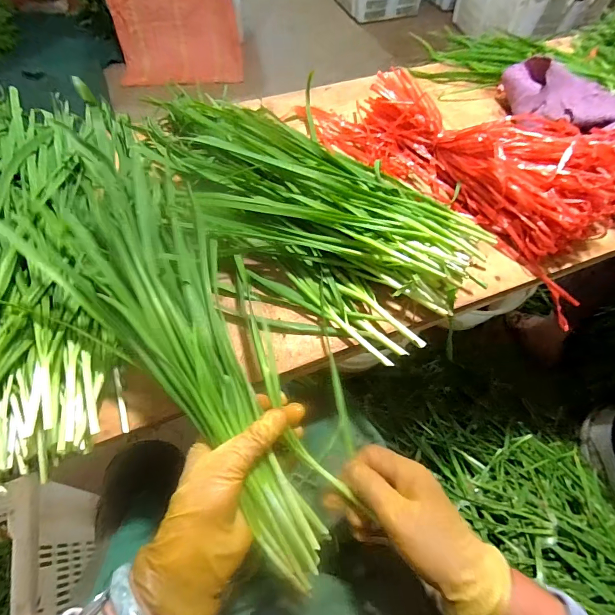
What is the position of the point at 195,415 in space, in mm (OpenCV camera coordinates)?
(-90, 87, 289)

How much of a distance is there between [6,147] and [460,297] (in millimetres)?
567

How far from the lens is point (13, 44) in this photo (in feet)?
6.233

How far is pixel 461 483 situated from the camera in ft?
2.024

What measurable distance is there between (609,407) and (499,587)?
91.1 centimetres

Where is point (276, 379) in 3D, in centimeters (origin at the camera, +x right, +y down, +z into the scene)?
(-2.7, 6.2, 31.2)

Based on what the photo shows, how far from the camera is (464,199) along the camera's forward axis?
0.466 m

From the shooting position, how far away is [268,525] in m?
0.281

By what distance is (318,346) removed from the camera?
1.206 ft

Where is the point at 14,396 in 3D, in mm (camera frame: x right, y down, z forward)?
(-257, 78, 316)

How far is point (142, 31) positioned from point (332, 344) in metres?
2.062

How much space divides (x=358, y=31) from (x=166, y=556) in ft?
8.415

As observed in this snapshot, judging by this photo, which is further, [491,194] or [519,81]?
[519,81]

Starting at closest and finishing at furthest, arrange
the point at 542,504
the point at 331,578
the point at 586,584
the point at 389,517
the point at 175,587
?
the point at 175,587
the point at 389,517
the point at 331,578
the point at 586,584
the point at 542,504

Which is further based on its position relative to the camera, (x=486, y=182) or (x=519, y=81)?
(x=519, y=81)

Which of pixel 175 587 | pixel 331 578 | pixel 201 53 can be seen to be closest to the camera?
pixel 175 587

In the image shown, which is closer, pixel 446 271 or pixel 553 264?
pixel 446 271

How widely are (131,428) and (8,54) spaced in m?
2.521

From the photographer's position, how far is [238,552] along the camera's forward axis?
25.4cm

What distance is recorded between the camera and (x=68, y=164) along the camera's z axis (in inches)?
17.00

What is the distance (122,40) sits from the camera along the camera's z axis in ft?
5.675

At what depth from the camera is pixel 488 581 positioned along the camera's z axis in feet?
0.786

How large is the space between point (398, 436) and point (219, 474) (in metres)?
0.572
